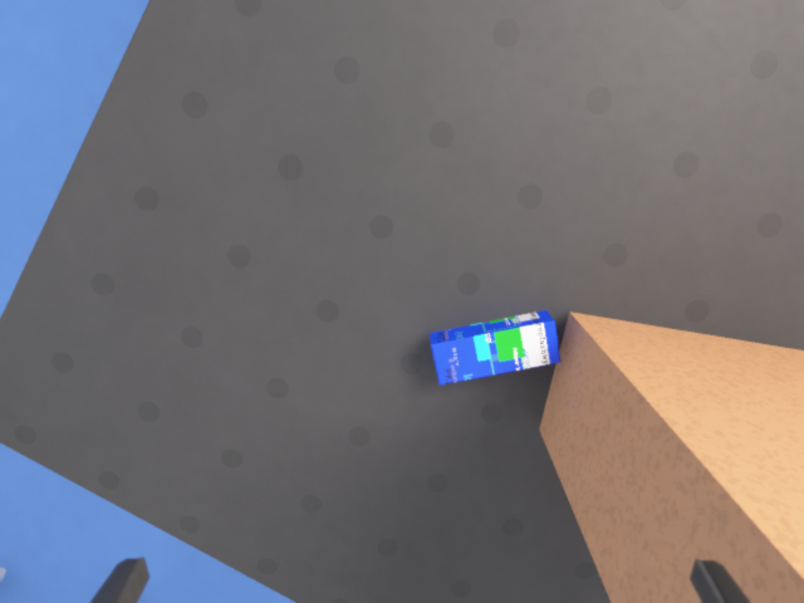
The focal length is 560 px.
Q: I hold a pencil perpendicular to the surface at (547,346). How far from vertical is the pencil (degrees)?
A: ~0 deg.
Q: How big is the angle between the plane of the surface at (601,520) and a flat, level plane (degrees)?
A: ~90 deg.
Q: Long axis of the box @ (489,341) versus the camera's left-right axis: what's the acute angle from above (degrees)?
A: ~12 deg.
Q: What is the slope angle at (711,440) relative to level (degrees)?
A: ~90 deg.
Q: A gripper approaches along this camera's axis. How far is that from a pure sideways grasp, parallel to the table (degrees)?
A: ~74 deg.
